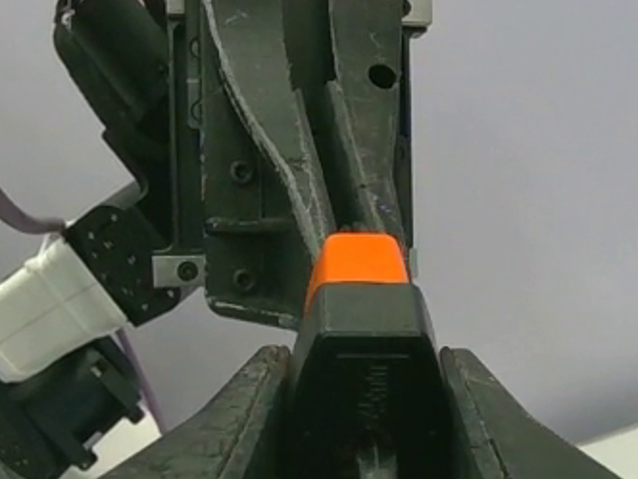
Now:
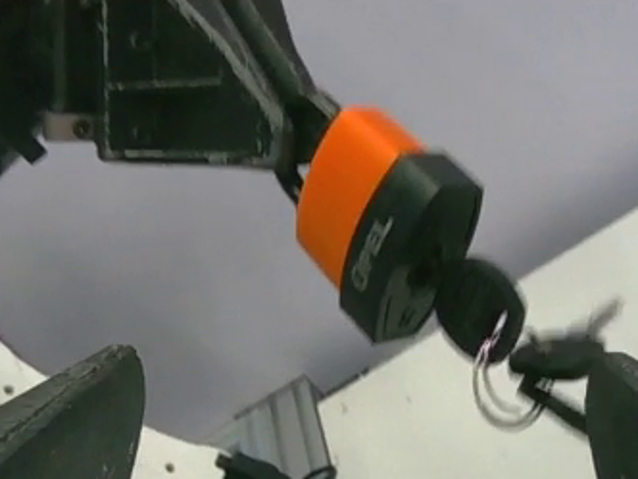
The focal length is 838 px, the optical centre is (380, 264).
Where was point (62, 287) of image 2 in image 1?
[151, 359]
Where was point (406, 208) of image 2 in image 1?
moved
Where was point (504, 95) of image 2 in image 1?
[615, 267]
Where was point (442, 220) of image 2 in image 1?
moved
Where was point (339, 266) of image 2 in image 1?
moved
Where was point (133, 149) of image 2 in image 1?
moved
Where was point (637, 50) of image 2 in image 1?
out of view
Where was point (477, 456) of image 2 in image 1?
out of view
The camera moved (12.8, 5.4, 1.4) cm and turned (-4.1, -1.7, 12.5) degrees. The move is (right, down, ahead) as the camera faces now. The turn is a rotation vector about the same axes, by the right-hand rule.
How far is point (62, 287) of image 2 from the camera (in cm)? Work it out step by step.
Same point in image 1: (151, 359)
Lens distortion: small
Corrected for the turn = (151, 359) rotated by (4.1, 1.7, -12.5) degrees = (198, 342)
Shift in x = 198 - 62 = 136 px
Pixels from centre = 198 - 380 = -182 px
Depth = (focal length × move right - pixels from centre × move ahead) / shift = (838 × 12.8 - (-182) × 1.4) / 136 = (10726.4 - (-254.8)) / 136 = 10981.2 / 136 = 80.7 cm
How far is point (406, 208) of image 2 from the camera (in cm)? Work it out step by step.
Same point in image 1: it moved, so can't triangulate
Estimated depth ≈ 18.9 cm
